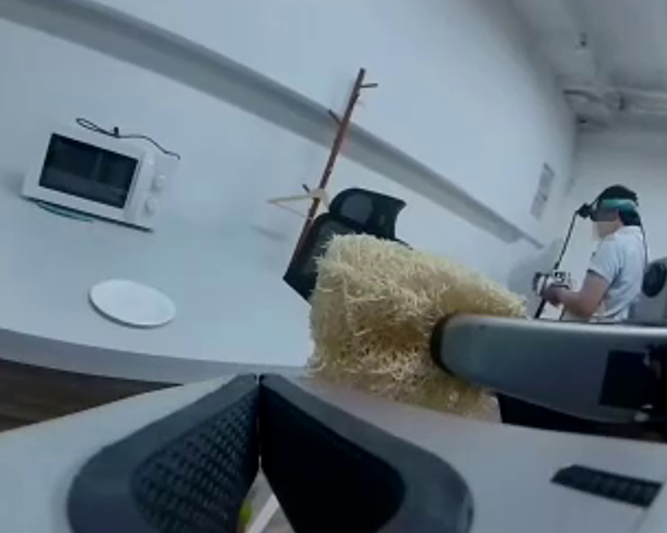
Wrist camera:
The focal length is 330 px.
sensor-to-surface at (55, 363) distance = 0.4 m.
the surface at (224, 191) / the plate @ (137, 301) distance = 1.1 m.
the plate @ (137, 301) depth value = 0.5 m.
